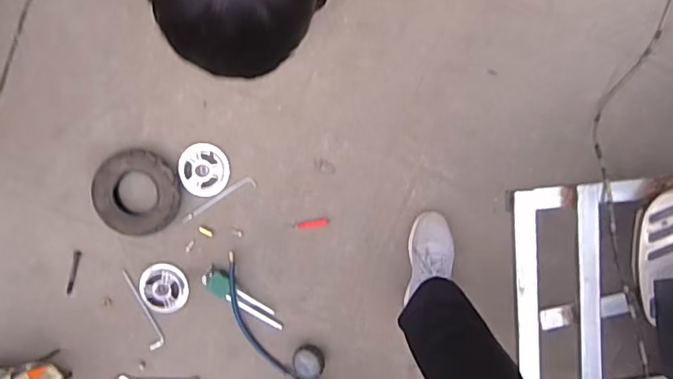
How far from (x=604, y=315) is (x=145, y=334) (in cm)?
99.7

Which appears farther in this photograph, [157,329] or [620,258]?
[157,329]

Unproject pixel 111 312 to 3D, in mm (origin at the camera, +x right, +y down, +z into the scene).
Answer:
(-524, 286, 1210)

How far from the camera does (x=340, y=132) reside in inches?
44.79

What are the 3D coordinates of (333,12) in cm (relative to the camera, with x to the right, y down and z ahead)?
(-0.6, -37.4, 110.5)

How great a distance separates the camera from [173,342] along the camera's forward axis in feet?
3.980

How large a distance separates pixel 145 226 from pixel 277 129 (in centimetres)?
35.6

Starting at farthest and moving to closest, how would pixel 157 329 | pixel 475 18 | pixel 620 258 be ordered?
pixel 157 329
pixel 475 18
pixel 620 258

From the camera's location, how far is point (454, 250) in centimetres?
112.6

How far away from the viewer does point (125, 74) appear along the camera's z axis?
1.148 metres

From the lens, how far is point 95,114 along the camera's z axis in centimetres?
116.1

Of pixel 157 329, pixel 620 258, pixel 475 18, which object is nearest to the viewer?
pixel 620 258

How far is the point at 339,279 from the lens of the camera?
1175 millimetres

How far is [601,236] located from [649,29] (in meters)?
0.467

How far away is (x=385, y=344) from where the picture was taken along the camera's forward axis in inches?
46.60

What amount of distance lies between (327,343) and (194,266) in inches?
13.69

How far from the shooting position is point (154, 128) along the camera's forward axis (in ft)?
3.795

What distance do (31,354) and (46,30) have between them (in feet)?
2.495

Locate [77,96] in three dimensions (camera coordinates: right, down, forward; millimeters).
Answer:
(-574, -207, 1155)

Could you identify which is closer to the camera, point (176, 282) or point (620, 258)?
point (620, 258)

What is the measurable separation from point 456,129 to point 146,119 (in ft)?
2.252

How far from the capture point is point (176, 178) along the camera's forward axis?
3.728 feet
